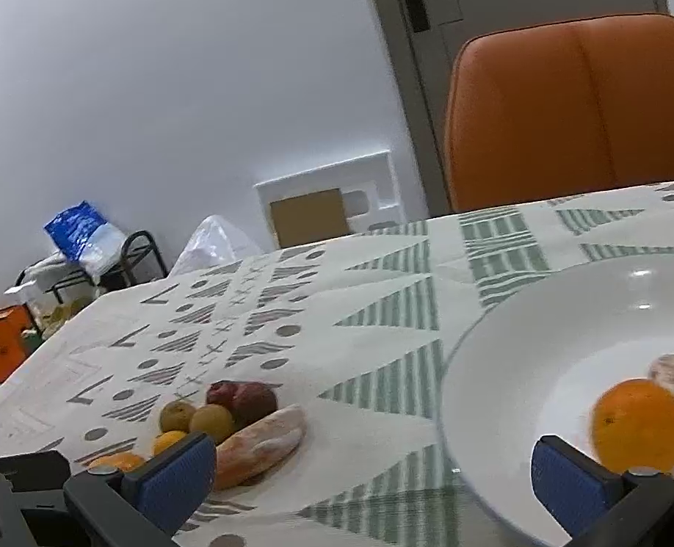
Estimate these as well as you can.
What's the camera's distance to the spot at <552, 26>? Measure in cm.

71.2

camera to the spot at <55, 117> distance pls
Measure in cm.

186.6

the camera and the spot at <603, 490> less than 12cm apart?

Yes.

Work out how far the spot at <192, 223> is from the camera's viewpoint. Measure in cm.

195.8

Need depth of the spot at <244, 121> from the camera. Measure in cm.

176.3

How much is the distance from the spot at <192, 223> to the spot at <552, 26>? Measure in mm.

1515

